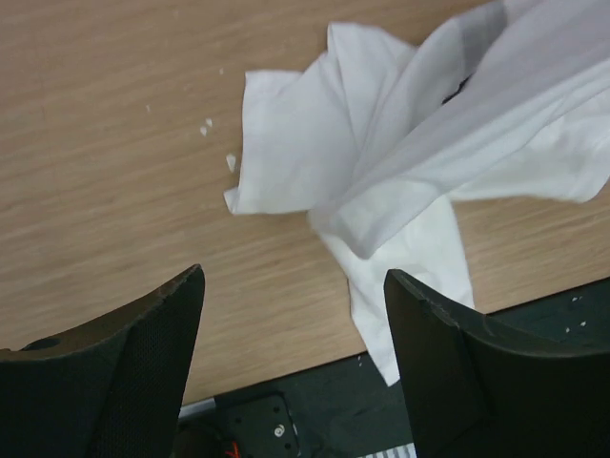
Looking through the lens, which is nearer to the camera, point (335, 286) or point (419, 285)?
point (419, 285)

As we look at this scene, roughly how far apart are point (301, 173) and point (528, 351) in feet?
1.048

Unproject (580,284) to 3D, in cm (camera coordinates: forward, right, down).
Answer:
(38.4, 28.5, 5.6)

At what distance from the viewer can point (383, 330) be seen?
14.97 inches

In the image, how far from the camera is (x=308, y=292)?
379 mm

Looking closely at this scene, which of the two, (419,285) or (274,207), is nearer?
(419,285)

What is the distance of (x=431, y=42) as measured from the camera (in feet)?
1.135

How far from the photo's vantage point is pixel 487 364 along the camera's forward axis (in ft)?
0.234

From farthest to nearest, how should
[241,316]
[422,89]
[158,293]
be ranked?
[241,316]
[422,89]
[158,293]

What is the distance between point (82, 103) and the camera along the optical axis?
0.367 meters

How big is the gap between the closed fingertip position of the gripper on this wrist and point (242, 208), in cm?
23.6

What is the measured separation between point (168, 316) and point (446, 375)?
0.077 meters

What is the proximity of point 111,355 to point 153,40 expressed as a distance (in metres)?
0.377

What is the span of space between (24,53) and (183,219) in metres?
0.225

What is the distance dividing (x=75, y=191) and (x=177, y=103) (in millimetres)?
134

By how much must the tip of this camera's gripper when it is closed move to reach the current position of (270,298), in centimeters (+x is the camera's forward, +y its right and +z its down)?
(22.9, -3.3, 4.9)

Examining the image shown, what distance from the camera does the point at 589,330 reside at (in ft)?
1.254

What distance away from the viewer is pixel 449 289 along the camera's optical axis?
0.370 meters

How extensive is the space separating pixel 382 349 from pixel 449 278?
0.098 meters

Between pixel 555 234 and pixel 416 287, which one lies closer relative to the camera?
pixel 416 287

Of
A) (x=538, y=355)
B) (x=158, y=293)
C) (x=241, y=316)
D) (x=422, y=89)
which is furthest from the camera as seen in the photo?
(x=241, y=316)

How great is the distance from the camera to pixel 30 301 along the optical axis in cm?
37.4

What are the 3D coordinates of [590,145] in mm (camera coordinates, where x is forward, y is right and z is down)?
(358, 275, -83)

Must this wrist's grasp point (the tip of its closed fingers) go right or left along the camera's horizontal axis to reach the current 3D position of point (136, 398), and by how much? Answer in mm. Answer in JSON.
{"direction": "left", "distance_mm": 37}

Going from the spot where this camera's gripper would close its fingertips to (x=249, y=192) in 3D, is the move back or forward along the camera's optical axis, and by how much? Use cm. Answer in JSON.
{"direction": "forward", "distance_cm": 22.4}

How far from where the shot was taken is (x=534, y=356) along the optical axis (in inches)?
2.38

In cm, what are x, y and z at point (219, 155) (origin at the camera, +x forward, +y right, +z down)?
(37.1, -8.6, -7.5)
